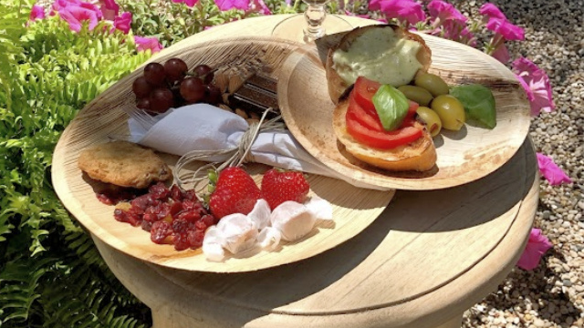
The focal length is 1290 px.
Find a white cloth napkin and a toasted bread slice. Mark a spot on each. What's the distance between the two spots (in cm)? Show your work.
White cloth napkin: pixel (221, 138), depth ~ 90.6 cm
Toasted bread slice: pixel (349, 44), depth ~ 95.8 cm
Offset in the image plane ~ 11.8 cm
Depth offset = 95.8 - 90.6 = 5.2 cm
Straight-line distance = sqrt(offset in the image plane**2 + depth offset**2) = sqrt(11.8**2 + 5.2**2) = 12.9 cm
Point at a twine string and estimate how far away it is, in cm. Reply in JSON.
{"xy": [223, 157], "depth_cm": 90.8}
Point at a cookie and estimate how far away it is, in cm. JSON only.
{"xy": [123, 164], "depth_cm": 87.0}
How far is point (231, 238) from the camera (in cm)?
80.7
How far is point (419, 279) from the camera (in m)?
0.824
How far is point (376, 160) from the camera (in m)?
0.855
